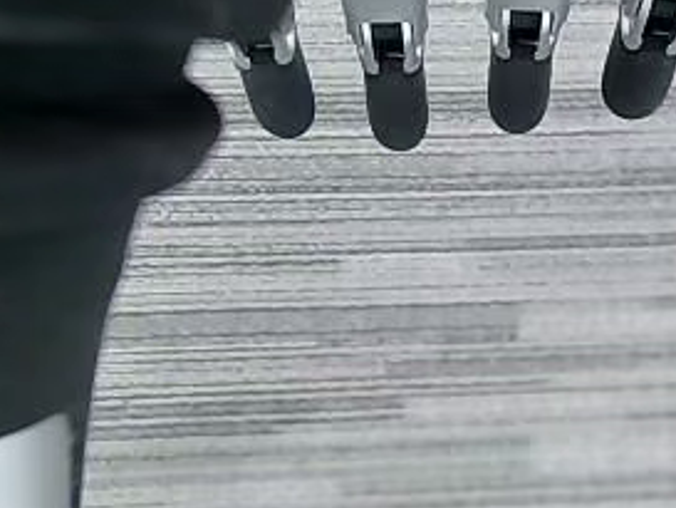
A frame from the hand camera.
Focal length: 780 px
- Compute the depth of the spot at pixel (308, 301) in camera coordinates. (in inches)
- I'd say 23.7 in.
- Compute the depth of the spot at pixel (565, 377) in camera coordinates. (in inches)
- I'd say 22.7 in.
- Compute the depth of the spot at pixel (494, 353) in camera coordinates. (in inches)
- I'd say 23.0 in.
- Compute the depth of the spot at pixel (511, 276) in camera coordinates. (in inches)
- I'd say 23.5 in.
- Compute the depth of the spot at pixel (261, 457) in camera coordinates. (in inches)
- I'd say 22.6 in.
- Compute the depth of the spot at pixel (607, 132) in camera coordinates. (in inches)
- I'd say 24.3 in.
